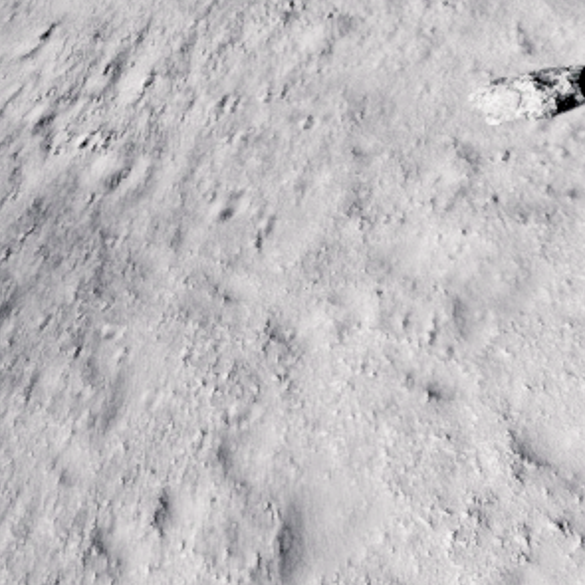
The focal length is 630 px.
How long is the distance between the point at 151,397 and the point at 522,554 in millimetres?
5839

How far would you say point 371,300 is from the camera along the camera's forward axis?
10.7 metres

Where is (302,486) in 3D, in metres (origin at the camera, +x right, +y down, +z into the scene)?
(0.06, 2.56, 8.94)

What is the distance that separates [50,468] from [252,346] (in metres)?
3.94

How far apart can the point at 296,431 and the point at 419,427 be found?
1711 millimetres

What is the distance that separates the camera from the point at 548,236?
1041 cm

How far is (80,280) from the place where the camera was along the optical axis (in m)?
13.3

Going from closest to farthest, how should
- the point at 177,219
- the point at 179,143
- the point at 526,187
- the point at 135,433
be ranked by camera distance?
the point at 135,433 → the point at 526,187 → the point at 177,219 → the point at 179,143

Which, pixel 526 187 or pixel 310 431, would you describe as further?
pixel 526 187

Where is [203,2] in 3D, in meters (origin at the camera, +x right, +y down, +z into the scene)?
(-2.91, -9.43, 19.60)

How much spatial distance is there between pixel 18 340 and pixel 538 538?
31.9ft

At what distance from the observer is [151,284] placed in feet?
41.5

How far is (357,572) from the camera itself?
801 cm

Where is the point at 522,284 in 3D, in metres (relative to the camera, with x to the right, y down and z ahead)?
(3.26, -0.18, 9.97)

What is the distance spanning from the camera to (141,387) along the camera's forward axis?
11.0 metres

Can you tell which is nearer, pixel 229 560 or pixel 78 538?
pixel 229 560

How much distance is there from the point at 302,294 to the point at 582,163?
16.6 ft

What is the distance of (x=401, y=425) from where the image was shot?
909 cm

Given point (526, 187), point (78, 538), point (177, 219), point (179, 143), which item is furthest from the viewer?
point (179, 143)

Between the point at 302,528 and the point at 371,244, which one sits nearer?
the point at 302,528

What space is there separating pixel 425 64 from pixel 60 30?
549 inches

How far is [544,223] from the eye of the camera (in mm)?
10616

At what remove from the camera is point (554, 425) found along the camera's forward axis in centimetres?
847
